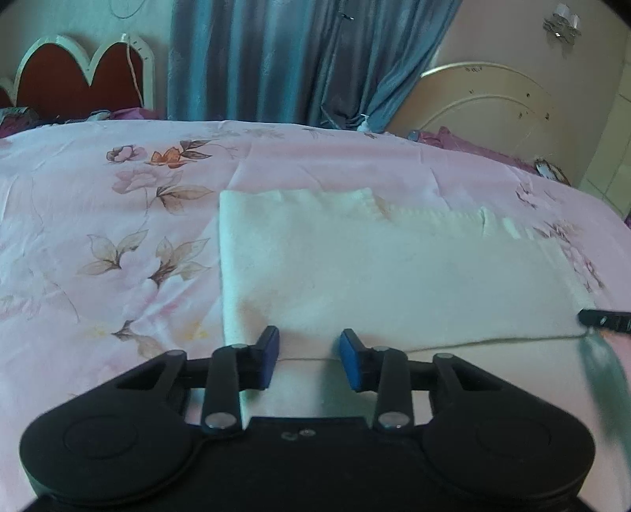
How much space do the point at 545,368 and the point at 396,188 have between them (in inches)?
9.65

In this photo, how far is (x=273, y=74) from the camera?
1199 millimetres

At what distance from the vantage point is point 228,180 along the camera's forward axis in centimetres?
26.9

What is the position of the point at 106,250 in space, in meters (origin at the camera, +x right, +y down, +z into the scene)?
(-0.154, -0.014, 0.186)

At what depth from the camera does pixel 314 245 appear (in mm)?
223

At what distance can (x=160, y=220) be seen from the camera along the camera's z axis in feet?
0.716

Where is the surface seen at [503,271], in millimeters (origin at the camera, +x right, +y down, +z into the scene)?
(191, 3, 242)

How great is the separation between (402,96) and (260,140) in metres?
1.301

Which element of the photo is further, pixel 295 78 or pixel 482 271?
pixel 295 78

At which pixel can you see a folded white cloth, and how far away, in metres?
(374, 268), 0.216 metres

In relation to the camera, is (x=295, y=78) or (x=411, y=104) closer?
(x=295, y=78)

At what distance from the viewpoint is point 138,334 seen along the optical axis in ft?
0.484

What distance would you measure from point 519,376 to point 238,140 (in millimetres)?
381

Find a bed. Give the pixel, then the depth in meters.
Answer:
(118,244), 0.193 meters

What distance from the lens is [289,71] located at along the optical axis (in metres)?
1.185

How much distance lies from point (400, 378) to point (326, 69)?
1.475m

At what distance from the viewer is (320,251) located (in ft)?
0.719

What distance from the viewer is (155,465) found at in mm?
42

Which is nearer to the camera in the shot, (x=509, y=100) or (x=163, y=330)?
(x=163, y=330)
